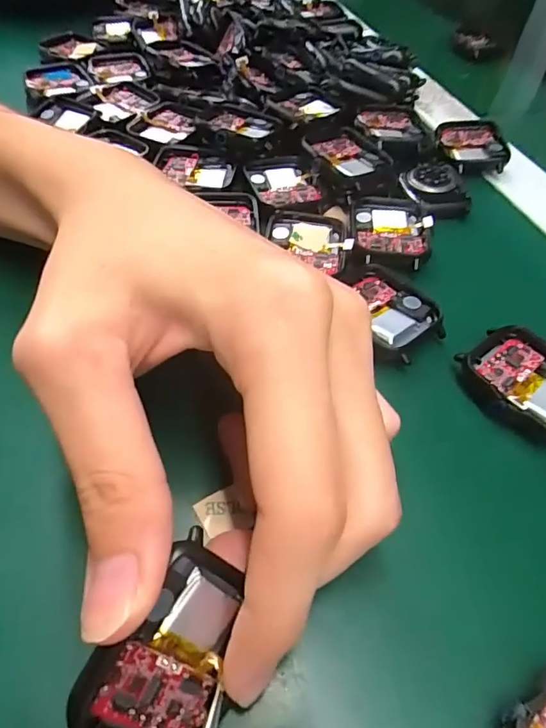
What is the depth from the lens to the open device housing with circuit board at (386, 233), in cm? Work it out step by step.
Opposite edges: (349, 228), (432, 228)
True size across the line of sight ≈ 3.9 cm
Apparent size = 432 - 349 = 83 px
Focal length ≈ 500 px
Depth = focal length × true size / apparent size = 500 × 3.9 / 83 = 23.5 cm
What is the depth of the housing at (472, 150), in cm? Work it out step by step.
Opposite edges: (437, 146), (508, 146)
True size across the line of sight ≈ 4.2 cm
Apparent size = 508 - 437 = 71 px
Depth = focal length × true size / apparent size = 500 × 4.2 / 71 = 29.6 cm
